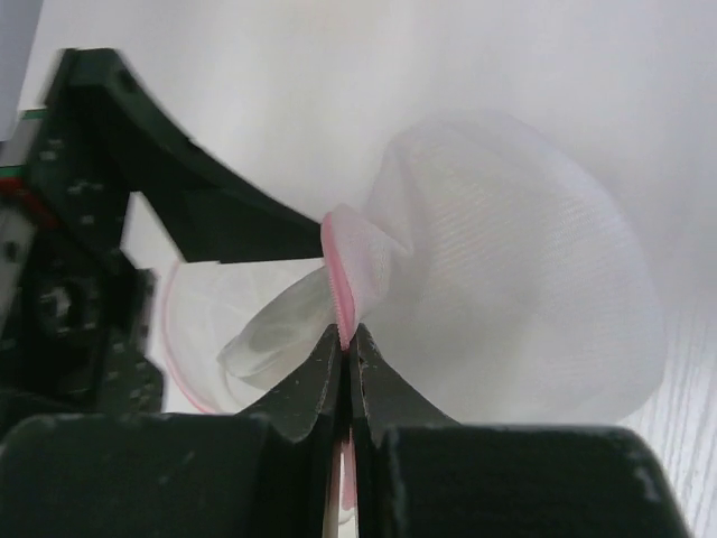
what depth is the point at (x=314, y=387) at
9.2 cm
how far between the point at (x=227, y=210) and the point at (x=268, y=31)
26.7 cm
I'm trying to tell which is farther from the camera, the point at (x=584, y=325) or the point at (x=208, y=327).
The point at (x=208, y=327)
does the camera sit more than 17 cm from the point at (x=268, y=31)
Yes or no?
Yes
For the point at (x=588, y=288) and the point at (x=425, y=221), which is farther from the camera?
The point at (x=425, y=221)
